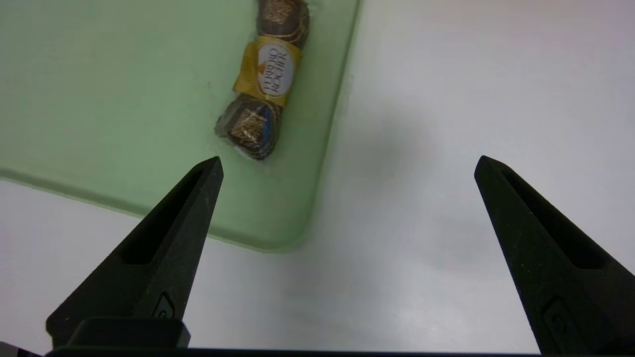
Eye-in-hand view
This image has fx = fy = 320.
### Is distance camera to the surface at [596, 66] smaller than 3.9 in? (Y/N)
N.

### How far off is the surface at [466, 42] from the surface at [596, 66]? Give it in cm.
Around 8.8 cm.

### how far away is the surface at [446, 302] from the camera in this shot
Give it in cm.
Around 22.9 cm.

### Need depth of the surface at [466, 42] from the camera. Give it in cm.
Around 23.2 cm.

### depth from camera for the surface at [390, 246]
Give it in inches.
Around 9.3 in.

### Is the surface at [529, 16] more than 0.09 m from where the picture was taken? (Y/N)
Y.

